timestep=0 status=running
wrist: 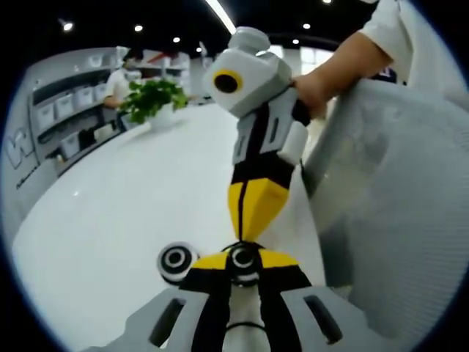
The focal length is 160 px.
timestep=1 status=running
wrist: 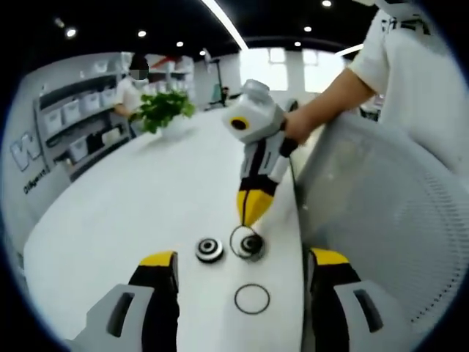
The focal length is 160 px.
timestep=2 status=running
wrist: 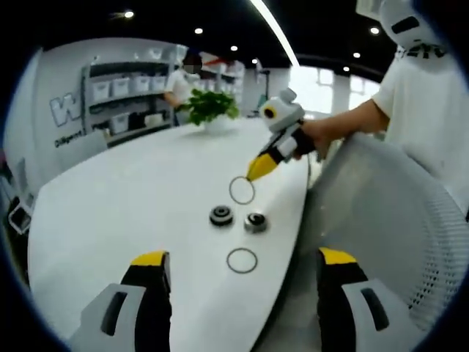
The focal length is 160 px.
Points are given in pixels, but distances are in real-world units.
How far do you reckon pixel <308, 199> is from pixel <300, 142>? ~16.9 centimeters
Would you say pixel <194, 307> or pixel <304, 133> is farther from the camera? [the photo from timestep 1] pixel <304, 133>
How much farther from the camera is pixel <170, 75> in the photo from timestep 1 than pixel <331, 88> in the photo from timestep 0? 247.1 centimeters
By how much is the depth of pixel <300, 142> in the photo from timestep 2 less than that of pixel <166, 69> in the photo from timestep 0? 234.4 centimeters
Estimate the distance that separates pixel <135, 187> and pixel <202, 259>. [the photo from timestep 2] ~31.0 centimeters
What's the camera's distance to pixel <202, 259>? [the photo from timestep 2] ~20.5 centimeters
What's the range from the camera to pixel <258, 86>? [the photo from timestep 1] ~17.6 centimeters
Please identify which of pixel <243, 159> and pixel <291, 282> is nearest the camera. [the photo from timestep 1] pixel <291, 282>
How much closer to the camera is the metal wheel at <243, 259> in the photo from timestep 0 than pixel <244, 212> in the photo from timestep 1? 7.9 centimeters
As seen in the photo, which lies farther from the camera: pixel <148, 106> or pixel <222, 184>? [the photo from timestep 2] pixel <148, 106>
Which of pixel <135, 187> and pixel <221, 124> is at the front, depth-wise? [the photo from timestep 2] pixel <135, 187>
